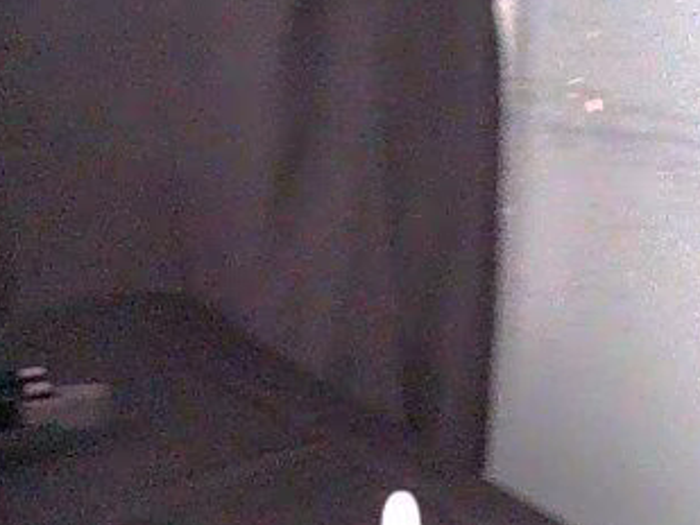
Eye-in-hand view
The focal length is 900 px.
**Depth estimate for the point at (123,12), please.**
77.2 centimetres.

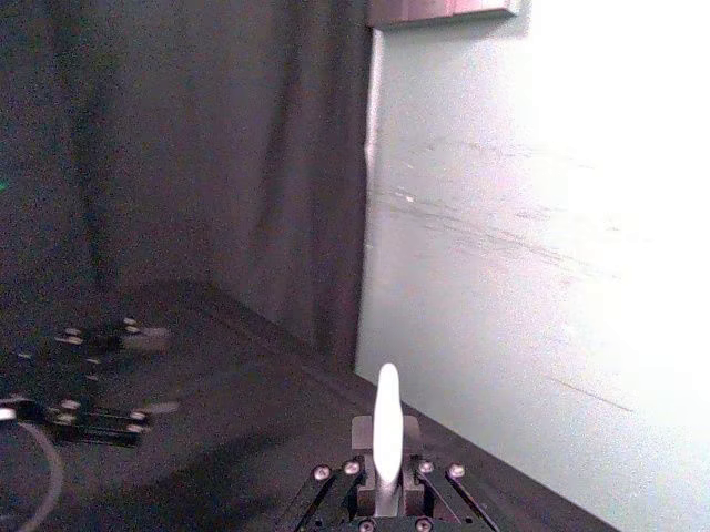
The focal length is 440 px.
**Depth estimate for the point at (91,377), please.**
31.8 centimetres.

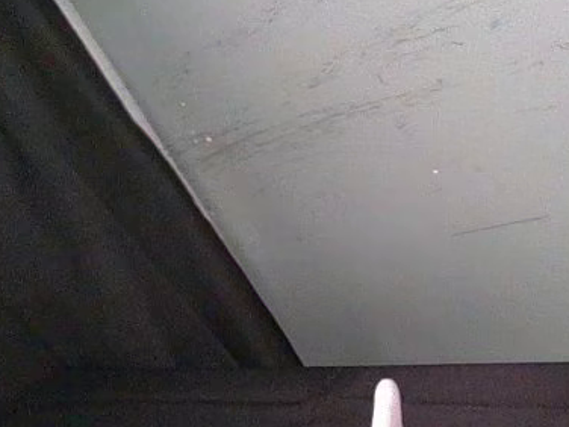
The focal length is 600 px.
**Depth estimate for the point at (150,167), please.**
94.6 centimetres.

